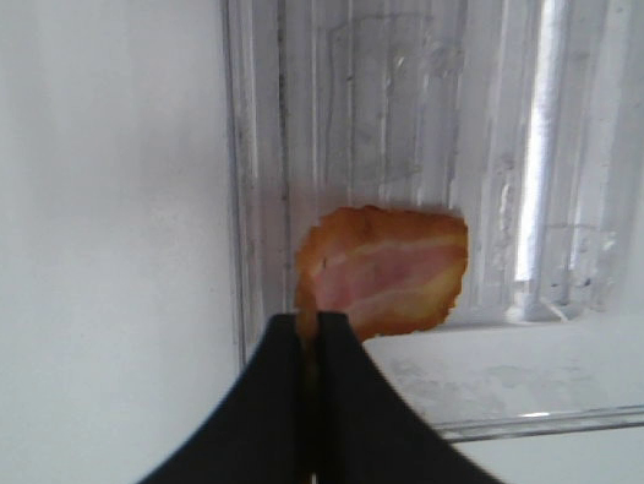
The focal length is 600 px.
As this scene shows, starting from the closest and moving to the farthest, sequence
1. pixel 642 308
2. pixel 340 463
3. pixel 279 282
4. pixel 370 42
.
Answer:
1. pixel 340 463
2. pixel 370 42
3. pixel 279 282
4. pixel 642 308

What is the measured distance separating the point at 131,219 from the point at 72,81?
45mm

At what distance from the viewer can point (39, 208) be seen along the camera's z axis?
0.185 meters

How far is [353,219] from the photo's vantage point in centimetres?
19.7

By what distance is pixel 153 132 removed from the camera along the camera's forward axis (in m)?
0.182

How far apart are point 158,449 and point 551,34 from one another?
192mm

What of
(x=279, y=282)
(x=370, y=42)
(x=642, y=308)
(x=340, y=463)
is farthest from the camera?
(x=642, y=308)

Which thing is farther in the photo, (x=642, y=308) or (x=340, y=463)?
(x=642, y=308)

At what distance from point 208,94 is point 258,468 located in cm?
13.3

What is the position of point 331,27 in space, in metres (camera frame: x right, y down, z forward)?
(0.003, -0.064, 0.178)

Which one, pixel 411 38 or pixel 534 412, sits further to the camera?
pixel 534 412

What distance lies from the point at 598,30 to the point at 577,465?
0.545 ft

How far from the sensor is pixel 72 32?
0.168 meters

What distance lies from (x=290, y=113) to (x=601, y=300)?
133 mm

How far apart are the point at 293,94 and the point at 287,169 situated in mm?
24

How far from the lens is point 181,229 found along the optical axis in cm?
19.4

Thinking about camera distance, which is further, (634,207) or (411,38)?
(634,207)

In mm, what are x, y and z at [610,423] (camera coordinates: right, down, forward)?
(112, 70, 246)

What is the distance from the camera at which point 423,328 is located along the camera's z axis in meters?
0.212

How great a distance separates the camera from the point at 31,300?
0.640 feet

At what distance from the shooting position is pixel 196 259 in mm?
198

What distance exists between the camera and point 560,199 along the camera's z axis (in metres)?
0.209

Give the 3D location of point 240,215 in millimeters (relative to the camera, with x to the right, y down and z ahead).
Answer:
(-26, -9, 195)
